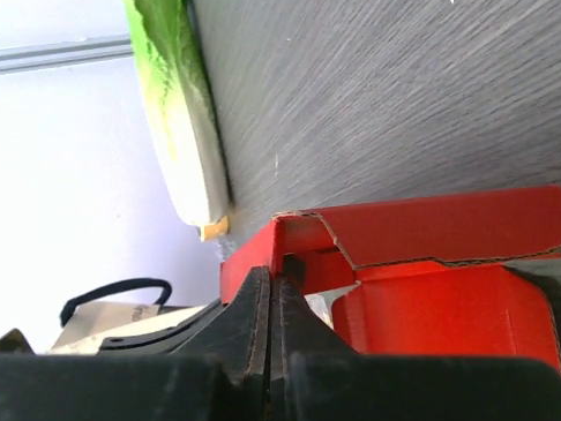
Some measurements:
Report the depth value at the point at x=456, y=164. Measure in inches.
~6.7 inches

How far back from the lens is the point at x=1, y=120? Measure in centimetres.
~75.9 centimetres

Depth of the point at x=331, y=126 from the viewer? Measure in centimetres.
~26.2 centimetres

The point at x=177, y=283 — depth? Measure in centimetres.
~81.7 centimetres

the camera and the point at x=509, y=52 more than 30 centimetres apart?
no

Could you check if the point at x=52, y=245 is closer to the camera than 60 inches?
yes

